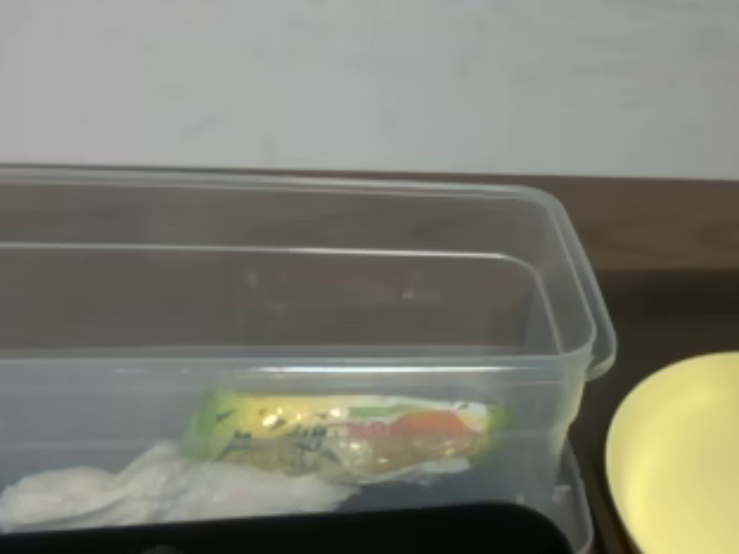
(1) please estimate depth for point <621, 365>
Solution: Close to 386 mm.
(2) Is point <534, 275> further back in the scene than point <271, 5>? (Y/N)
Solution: N
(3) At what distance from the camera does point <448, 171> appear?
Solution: Point <448, 171> sits about 601 mm away.
